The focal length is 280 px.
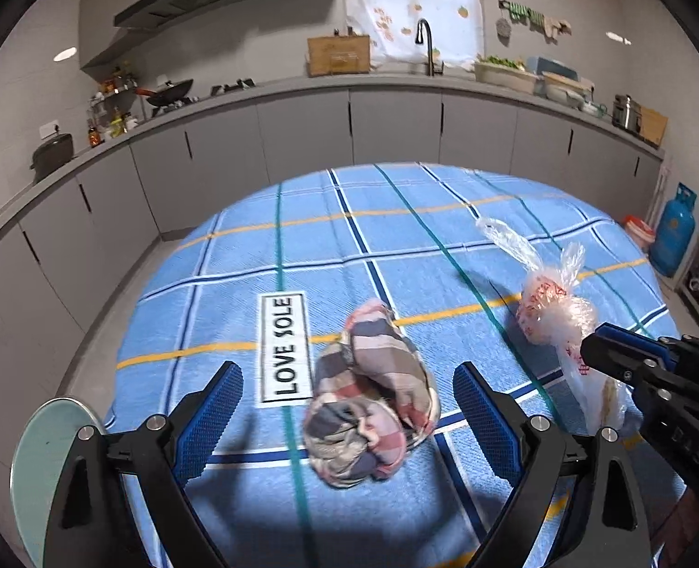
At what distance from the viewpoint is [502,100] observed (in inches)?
40.04

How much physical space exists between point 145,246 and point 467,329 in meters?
1.773

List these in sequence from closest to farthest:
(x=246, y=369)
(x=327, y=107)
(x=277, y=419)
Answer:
(x=277, y=419)
(x=246, y=369)
(x=327, y=107)

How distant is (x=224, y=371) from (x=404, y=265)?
185mm

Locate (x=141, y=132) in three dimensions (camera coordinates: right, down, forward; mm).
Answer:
(-1124, -827, 1060)

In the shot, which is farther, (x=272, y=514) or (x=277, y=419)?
(x=277, y=419)

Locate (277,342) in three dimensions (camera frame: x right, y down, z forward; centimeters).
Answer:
(-4.9, 4.0, 18.5)

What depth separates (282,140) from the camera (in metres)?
1.194

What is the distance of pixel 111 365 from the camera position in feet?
2.753

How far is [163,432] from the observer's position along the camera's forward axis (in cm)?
6.1

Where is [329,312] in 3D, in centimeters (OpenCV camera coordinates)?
(-1.5, 2.1, 20.7)

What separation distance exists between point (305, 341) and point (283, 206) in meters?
0.208

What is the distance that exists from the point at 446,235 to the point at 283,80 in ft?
5.627

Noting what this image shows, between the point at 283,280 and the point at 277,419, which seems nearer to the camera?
the point at 277,419

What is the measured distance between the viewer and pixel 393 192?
36.2cm

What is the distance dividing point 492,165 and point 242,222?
4.583 feet

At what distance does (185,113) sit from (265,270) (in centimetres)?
135.5

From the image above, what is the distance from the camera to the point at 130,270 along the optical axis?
1233 millimetres

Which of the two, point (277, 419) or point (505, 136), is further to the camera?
point (505, 136)

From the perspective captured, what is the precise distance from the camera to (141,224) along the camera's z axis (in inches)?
51.18

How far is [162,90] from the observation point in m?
1.052

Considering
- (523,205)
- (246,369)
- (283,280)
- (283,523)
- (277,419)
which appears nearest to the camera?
(283,523)

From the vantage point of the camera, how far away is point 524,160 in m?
1.213
